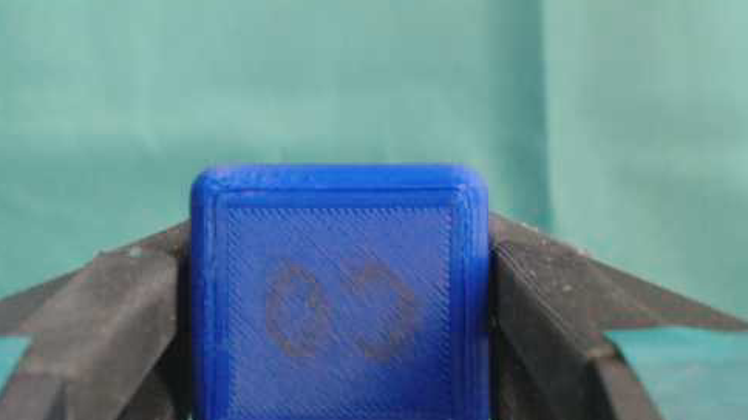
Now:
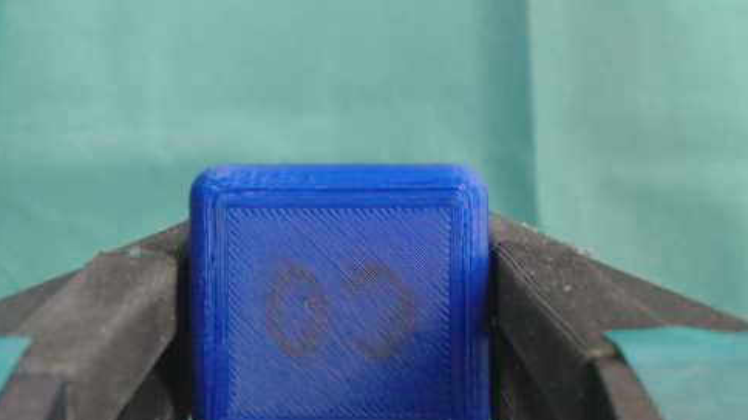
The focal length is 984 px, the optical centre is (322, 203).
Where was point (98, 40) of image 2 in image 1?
[83, 21]
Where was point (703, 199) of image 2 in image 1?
[721, 189]
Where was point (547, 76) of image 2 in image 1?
[558, 59]
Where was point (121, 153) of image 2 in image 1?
[108, 141]
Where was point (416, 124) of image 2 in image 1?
[420, 109]
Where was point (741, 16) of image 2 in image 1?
out of view
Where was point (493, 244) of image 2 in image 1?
on the gripper
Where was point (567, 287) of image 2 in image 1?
on the gripper
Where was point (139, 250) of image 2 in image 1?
on the gripper
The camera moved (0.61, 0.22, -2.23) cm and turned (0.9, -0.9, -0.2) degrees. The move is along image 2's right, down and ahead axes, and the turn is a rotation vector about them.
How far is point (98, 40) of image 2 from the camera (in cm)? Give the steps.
Match in image 1: (83, 21)
Lens distortion: small
With the camera's turn undone = (83, 21) rotated by (-0.9, 0.9, 0.2) degrees = (101, 37)
Shift in x = 101 − 98 = 3 px, too small to triangulate
Estimated depth ≈ 43.4 cm
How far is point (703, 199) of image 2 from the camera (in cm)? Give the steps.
Match in image 1: (721, 189)
Lens distortion: small
With the camera's turn undone = (721, 189) rotated by (-0.9, 0.9, 0.2) degrees = (739, 206)
Shift in x = 739 − 703 = 36 px
Pixels from centre = 739 − 322 = 417 px
Depth = (focal length × move right − pixels from centre × move ahead) ÷ shift = (984 × 0.61 − 417 × (-2.23)) ÷ 36 = (600.24 − (-929.91)) ÷ 36 = 1530.15 ÷ 36 = 42.5 cm
